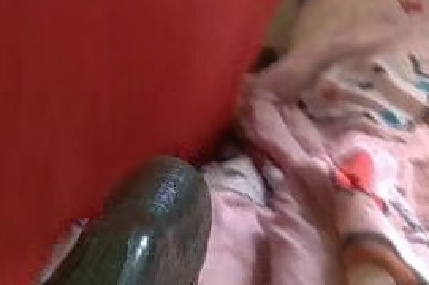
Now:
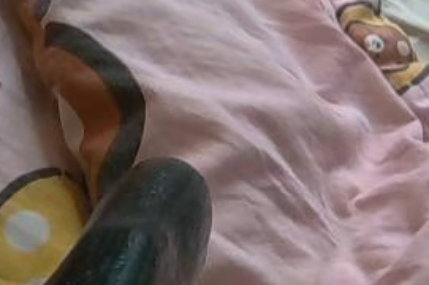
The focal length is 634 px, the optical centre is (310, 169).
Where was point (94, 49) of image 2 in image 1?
out of view
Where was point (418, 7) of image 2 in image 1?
out of view
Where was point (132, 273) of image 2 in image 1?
on the gripper
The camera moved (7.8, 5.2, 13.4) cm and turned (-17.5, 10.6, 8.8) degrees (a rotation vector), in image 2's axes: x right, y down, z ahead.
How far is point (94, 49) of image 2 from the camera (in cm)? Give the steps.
Match in image 1: out of view, so can't triangulate
Estimated depth ~ 21.4 cm
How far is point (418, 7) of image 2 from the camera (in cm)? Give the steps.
Match in image 1: out of view, so can't triangulate
Estimated depth ~ 37.1 cm
